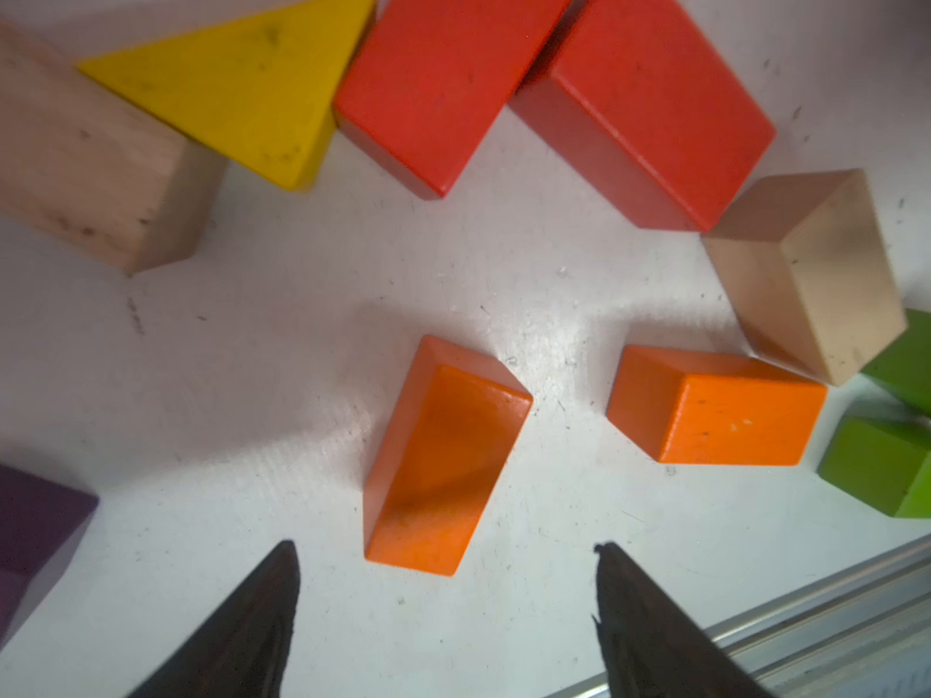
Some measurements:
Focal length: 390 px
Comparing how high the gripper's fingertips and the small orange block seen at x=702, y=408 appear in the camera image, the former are lower.
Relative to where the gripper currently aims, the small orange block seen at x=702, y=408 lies 3 in right and 1 in up.
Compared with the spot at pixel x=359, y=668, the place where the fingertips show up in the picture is higher.
